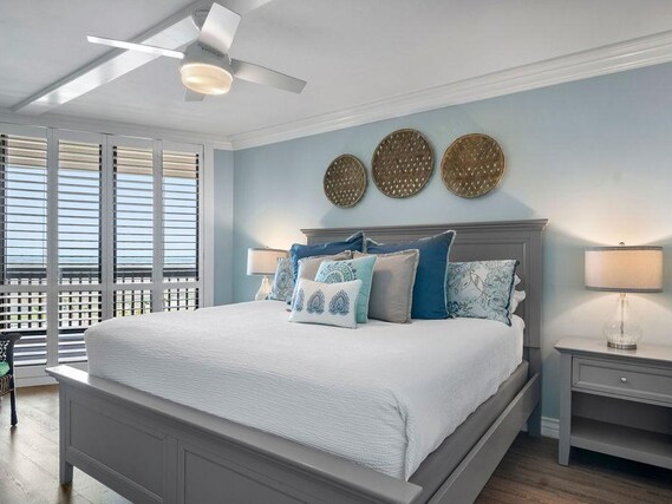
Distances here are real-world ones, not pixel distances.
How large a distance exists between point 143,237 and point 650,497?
175 inches

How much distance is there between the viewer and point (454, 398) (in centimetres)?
168

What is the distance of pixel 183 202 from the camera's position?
15.6ft

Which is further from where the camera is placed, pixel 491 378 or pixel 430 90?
pixel 430 90

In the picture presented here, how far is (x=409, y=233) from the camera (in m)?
3.57

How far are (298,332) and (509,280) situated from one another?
1400 mm

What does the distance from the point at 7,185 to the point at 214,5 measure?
329 centimetres

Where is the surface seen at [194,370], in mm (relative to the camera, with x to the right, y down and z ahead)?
(-584, 487, 1811)

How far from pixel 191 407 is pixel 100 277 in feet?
10.1

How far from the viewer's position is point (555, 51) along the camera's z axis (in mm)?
2767

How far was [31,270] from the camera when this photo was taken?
4.07 meters

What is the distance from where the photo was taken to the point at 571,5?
7.39 ft

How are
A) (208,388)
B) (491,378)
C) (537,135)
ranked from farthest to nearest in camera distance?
(537,135)
(491,378)
(208,388)

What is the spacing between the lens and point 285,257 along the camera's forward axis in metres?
3.91

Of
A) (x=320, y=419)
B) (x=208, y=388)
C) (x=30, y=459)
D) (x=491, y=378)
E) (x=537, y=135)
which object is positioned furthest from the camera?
(x=537, y=135)

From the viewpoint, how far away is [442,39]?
103 inches

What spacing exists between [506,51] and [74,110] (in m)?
3.69

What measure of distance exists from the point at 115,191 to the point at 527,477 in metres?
4.23

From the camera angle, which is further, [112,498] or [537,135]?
[537,135]

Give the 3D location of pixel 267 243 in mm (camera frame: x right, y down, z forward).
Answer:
(-745, -90, 4782)

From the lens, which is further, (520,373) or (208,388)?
(520,373)

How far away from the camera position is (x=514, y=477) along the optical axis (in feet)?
7.88

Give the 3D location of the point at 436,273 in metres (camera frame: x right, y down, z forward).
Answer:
(0.62, 0.13, 2.73)
